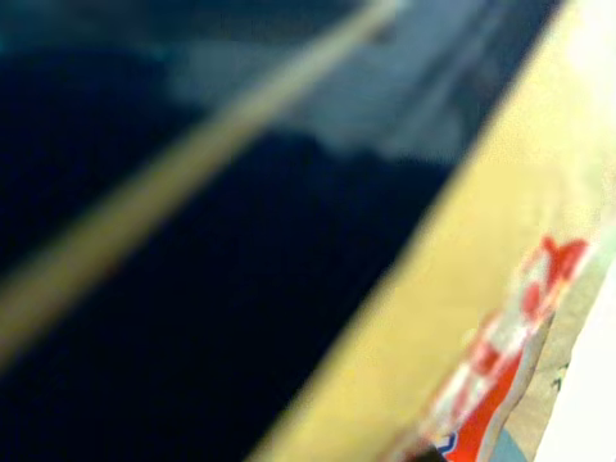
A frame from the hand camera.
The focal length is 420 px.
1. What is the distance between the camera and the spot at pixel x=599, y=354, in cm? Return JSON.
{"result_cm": 16.0}
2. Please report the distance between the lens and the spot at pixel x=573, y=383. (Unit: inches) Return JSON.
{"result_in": 6.5}
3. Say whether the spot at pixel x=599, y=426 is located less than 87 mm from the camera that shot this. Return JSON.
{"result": false}
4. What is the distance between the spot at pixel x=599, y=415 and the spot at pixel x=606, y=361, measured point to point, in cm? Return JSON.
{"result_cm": 2.0}
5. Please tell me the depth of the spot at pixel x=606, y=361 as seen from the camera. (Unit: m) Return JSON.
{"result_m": 0.157}
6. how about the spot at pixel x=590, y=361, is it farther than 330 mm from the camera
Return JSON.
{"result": false}
